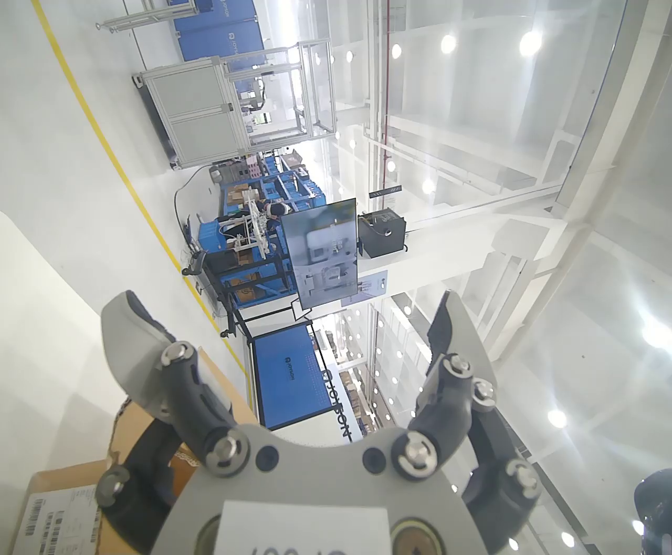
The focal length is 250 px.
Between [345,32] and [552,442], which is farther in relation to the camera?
[345,32]

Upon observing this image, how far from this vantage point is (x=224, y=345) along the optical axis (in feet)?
9.10

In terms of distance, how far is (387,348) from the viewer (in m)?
7.56

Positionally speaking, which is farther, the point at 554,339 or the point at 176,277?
the point at 554,339

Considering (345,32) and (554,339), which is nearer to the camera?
(554,339)

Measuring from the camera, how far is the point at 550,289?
13.771ft

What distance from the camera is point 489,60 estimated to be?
153.77 inches

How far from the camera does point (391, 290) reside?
3565mm

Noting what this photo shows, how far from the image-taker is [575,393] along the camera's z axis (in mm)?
3815

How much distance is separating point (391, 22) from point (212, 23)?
3.65m

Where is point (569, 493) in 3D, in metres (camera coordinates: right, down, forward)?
(4.400, 3.761, 3.887)

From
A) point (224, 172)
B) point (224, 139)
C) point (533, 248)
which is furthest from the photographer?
point (224, 172)

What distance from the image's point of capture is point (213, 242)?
111.23 inches

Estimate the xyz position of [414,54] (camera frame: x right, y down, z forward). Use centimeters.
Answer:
(197.1, -478.8, 503.5)

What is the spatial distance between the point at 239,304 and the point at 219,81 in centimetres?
233.1

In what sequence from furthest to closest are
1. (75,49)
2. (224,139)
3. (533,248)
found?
1. (533,248)
2. (224,139)
3. (75,49)

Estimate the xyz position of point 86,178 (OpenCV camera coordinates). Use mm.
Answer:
(-1285, -559, 1289)

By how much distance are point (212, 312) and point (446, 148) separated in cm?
573.2

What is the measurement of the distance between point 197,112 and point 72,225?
1974 millimetres

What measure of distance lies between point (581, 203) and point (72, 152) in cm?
538.5

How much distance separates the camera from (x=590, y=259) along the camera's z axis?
354.7cm

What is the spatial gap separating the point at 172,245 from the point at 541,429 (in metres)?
6.69

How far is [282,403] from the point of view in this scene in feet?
9.30
